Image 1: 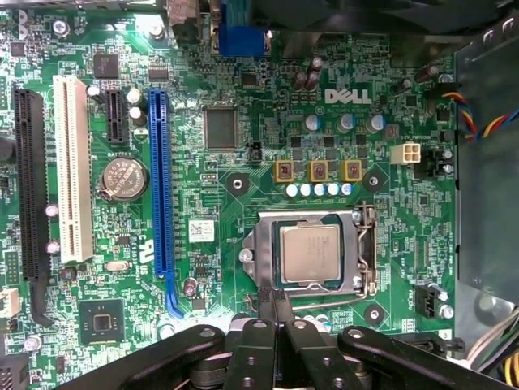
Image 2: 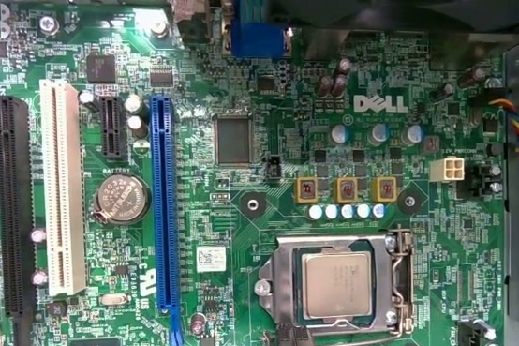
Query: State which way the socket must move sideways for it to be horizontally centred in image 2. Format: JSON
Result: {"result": "left"}
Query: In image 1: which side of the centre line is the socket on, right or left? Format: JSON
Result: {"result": "right"}
